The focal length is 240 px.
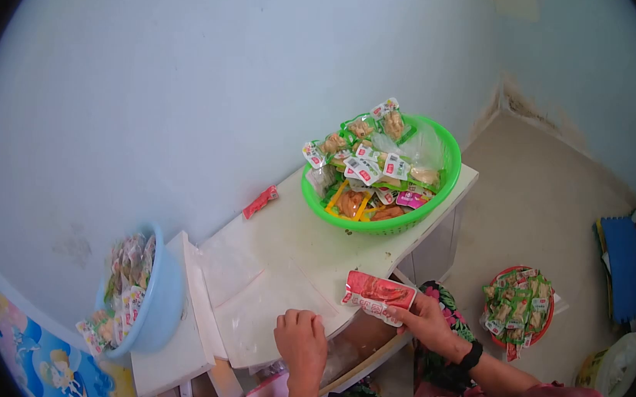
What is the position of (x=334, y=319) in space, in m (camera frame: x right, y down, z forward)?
(0.029, 0.232, 0.415)

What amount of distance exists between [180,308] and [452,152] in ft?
2.233

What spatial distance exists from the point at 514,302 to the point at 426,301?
690mm

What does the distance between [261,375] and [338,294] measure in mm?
286

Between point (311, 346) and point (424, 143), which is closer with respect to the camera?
point (311, 346)

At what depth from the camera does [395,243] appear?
475 mm

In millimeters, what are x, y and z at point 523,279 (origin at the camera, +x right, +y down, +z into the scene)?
(831, 335, 651)

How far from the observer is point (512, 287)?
660 mm

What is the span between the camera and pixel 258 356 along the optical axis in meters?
0.409

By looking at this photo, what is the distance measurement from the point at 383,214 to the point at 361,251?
106 mm

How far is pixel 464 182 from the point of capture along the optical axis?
1.599 ft

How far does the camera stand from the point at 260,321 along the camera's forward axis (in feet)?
1.500

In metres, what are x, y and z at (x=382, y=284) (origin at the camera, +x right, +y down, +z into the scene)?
(0.116, 0.157, 0.400)

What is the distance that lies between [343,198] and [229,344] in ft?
1.404

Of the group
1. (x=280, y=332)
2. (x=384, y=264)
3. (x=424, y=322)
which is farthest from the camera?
(x=384, y=264)

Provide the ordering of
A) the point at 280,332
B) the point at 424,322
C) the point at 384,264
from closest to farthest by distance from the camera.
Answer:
the point at 424,322
the point at 280,332
the point at 384,264

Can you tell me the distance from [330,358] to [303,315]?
193mm

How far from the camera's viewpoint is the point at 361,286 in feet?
1.382

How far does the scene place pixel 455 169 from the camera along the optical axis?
0.395m

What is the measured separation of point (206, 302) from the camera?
529mm

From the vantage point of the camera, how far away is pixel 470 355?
0.261 meters

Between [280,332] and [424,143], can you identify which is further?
[424,143]
